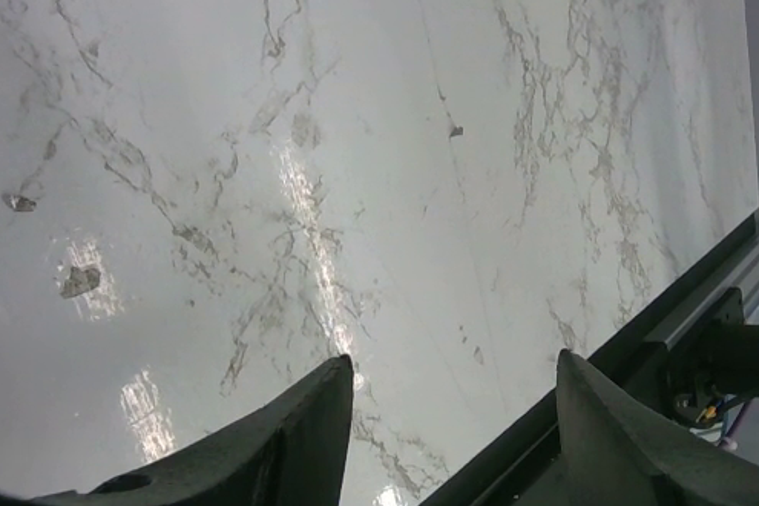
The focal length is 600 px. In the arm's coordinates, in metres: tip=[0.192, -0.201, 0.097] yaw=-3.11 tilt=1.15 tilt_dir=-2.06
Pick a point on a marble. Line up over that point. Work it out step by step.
Marble: at (264, 149)
Spot straight below the gripper: (261, 354)
Error right in the picture ≈ -0.002 m
Error up in the picture ≈ 0.071 m
Picture right, in the arm's axes = (cos(yaw), sin(yaw)) = (cos(-3.11), sin(-3.11)) = (-1.000, -0.032)
Picture up, in the arm's axes = (-sin(yaw), cos(yaw)) = (0.032, -1.000)
Move = error right × picture right + error up × picture up = -0.002 × (-1.000, -0.032) + 0.071 × (0.032, -1.000) = (0.004, -0.071) m
New position = tip + move = (0.192, -0.201) + (0.004, -0.071) = (0.196, -0.272) m
Distance to move = √(0.004² + (-0.071)²) = 0.071 m
Lined up before moving (within 0.02 m)? 0.071 ≥ 0.02, so no
